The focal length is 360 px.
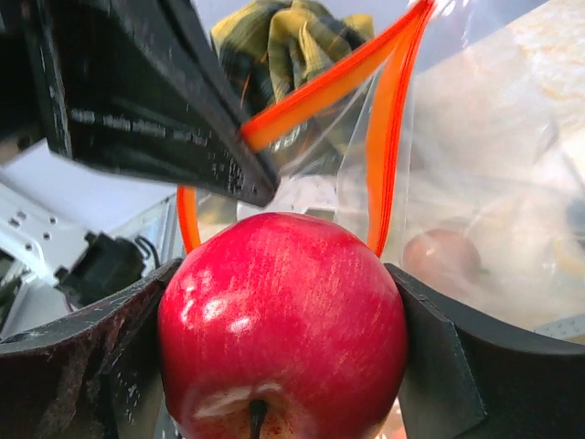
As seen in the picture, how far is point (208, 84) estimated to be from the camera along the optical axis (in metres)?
0.129

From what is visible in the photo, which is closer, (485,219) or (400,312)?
(400,312)

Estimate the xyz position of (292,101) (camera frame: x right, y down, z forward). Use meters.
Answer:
(0.000, -0.042, 0.124)

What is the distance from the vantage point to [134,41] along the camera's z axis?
0.351 feet

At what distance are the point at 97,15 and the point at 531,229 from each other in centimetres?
35.7

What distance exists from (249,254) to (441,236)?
31.5 cm

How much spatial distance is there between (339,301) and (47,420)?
0.063 metres

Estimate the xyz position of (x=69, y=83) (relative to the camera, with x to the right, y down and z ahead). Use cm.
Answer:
(-7.5, -4.6, 11.8)

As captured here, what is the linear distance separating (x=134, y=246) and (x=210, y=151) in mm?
352

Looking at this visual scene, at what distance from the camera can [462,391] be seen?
8.1cm

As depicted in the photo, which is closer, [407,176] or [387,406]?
[387,406]

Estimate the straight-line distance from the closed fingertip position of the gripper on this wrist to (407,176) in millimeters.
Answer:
329

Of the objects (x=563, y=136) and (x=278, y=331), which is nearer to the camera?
(x=278, y=331)

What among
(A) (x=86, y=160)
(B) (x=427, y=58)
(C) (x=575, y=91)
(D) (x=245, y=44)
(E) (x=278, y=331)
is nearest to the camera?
(E) (x=278, y=331)

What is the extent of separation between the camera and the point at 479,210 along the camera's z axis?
14.25 inches

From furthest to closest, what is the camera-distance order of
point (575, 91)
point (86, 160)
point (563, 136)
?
point (575, 91) → point (563, 136) → point (86, 160)

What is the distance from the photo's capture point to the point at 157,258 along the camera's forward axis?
0.590 meters

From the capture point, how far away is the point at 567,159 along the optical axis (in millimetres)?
351

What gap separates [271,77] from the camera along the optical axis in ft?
1.106

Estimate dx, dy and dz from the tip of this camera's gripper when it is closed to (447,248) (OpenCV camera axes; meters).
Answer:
(0.157, 0.005, 0.203)

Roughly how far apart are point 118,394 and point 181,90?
0.093 metres

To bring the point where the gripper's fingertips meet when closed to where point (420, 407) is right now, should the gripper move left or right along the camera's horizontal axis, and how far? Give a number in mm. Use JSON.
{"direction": "right", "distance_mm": 42}

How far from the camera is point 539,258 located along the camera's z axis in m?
0.302

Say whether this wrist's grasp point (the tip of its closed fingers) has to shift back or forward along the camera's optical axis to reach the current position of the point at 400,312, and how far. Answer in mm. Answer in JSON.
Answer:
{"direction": "back", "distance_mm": 48}

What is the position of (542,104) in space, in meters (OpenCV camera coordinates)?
(0.292, -0.137, 0.413)

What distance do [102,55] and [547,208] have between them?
1.205 ft

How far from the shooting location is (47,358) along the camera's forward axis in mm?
63
